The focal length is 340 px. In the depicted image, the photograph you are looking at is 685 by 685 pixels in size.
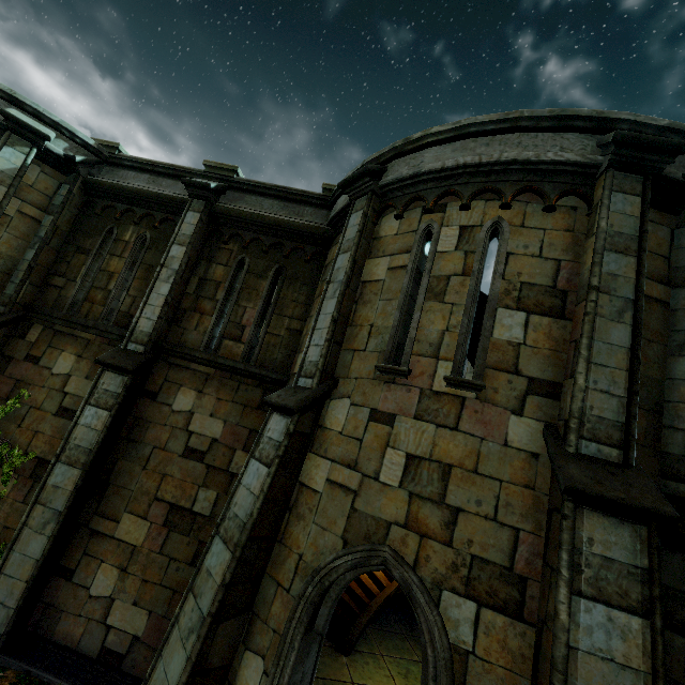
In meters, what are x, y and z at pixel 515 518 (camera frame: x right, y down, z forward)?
(1.98, 2.01, 3.91)

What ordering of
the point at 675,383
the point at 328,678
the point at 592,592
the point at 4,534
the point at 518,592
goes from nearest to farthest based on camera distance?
1. the point at 592,592
2. the point at 518,592
3. the point at 675,383
4. the point at 4,534
5. the point at 328,678

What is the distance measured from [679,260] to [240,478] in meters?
7.04

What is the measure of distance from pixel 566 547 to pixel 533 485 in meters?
0.77

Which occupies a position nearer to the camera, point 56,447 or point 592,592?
point 592,592

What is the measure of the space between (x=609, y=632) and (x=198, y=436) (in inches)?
268

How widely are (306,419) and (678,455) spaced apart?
4.69 metres

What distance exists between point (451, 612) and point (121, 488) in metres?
6.43

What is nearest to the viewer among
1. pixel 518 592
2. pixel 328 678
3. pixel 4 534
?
pixel 518 592

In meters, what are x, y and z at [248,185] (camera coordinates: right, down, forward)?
(-2.36, -3.95, 8.62)

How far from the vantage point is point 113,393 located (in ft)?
22.9

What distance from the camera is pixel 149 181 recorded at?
9.00 metres

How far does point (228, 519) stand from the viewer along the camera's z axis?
5.14 m

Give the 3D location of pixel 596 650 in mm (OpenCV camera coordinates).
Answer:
(2241, 2713, 3020)

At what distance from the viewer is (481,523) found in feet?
13.0

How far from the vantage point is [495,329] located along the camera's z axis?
4.64 metres

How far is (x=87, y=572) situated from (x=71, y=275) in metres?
6.65

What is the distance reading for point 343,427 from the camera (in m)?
5.18

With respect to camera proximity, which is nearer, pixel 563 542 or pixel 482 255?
pixel 563 542

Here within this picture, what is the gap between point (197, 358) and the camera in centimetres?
762

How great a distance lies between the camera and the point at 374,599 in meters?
9.37

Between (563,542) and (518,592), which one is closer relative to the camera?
(563,542)

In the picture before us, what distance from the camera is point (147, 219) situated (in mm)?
8828
